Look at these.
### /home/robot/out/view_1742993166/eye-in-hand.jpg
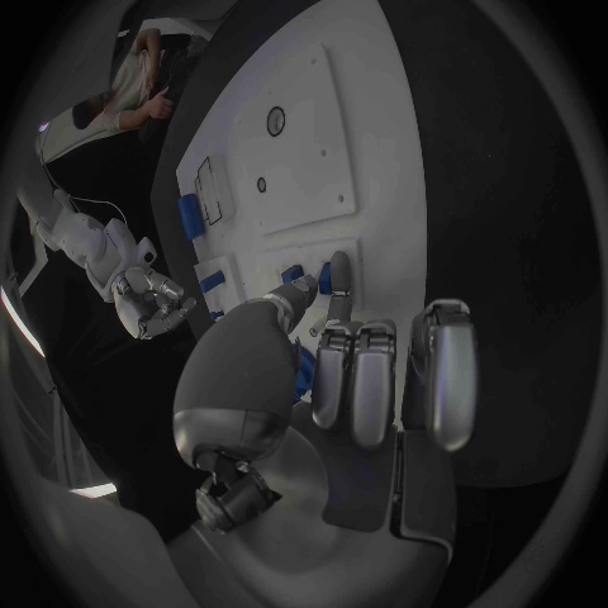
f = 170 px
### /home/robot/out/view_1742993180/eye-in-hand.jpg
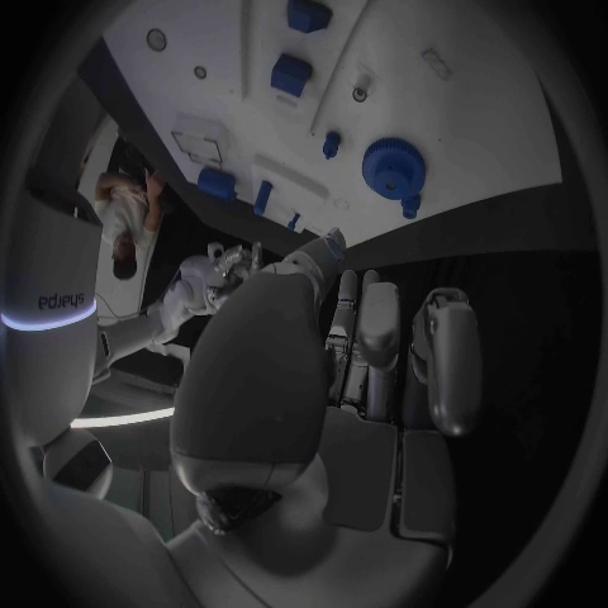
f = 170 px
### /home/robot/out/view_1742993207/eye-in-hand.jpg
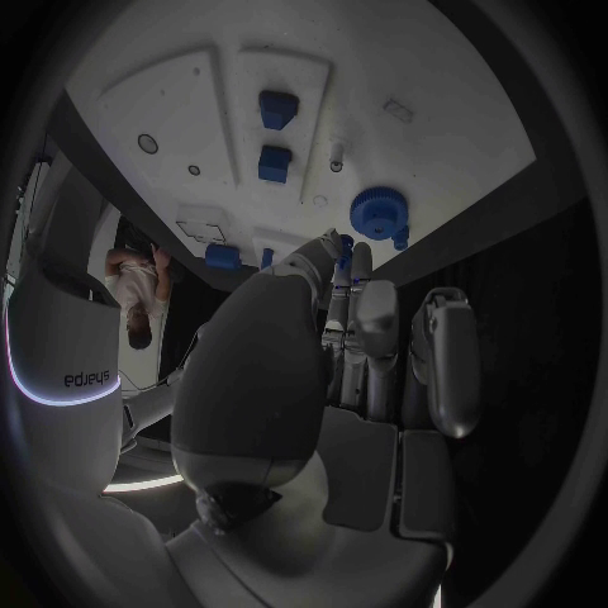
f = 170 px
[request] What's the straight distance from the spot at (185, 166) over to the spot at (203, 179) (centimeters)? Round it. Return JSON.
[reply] {"result_cm": 2}
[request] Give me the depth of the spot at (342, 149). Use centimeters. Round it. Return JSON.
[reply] {"result_cm": 11}
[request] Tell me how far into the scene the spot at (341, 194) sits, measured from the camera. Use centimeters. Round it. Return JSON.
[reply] {"result_cm": 15}
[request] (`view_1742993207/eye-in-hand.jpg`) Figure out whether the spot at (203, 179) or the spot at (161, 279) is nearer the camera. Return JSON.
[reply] {"result": "spot at (203, 179)"}
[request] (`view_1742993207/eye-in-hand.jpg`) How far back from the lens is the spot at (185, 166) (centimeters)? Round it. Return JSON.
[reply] {"result_cm": 12}
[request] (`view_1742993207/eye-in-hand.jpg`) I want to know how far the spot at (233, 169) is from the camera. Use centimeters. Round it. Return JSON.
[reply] {"result_cm": 13}
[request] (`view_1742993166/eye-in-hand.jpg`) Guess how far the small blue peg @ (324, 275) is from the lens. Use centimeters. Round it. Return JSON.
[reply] {"result_cm": 13}
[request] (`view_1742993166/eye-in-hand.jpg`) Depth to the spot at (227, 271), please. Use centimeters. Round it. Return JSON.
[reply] {"result_cm": 24}
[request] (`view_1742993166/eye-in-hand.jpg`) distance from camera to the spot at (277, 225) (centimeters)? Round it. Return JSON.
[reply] {"result_cm": 16}
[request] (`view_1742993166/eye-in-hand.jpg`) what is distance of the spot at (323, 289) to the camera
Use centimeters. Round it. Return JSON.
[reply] {"result_cm": 14}
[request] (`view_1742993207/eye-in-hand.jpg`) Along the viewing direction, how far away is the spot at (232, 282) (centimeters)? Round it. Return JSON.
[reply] {"result_cm": 55}
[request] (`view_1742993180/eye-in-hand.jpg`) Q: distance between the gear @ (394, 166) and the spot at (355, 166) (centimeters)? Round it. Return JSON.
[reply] {"result_cm": 5}
